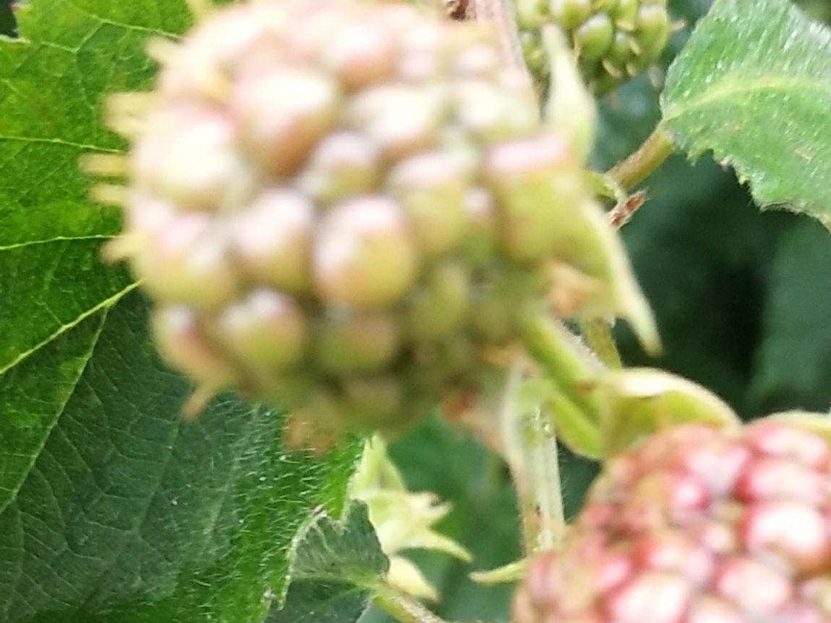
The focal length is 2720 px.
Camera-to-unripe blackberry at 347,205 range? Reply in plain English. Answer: It's roughly 10.2 cm from the lens.
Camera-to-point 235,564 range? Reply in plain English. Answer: It's roughly 16.6 cm from the lens.
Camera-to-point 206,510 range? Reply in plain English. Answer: It's roughly 16.6 cm from the lens.
